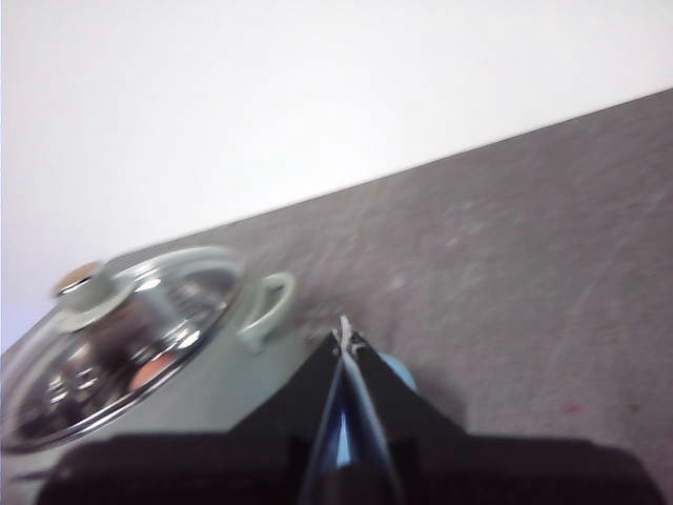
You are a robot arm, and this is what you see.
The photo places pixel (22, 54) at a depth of 829 millimeters.
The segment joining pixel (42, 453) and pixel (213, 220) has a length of 701 millimeters.
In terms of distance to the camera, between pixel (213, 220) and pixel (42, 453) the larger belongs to pixel (213, 220).
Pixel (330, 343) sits 119 millimeters from the camera.
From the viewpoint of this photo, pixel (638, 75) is 661 millimeters away.
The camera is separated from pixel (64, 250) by 1096 millimeters.
